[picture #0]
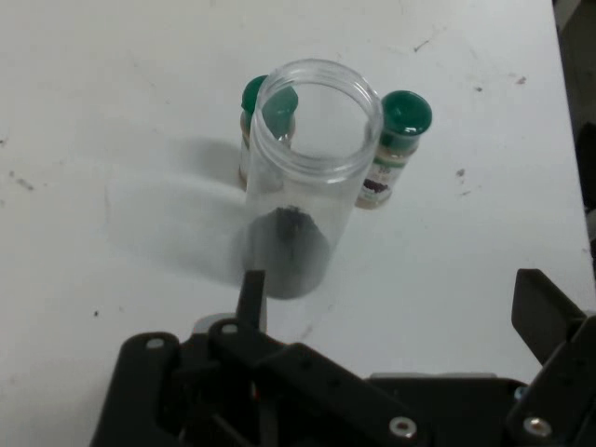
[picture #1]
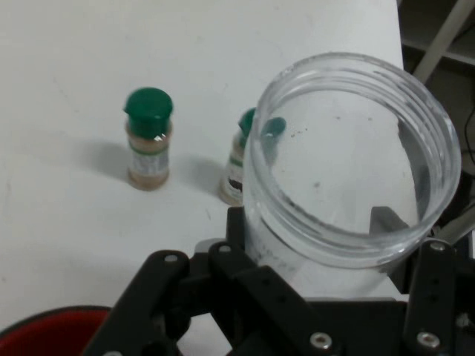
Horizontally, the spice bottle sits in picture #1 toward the left.
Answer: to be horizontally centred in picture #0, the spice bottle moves left.
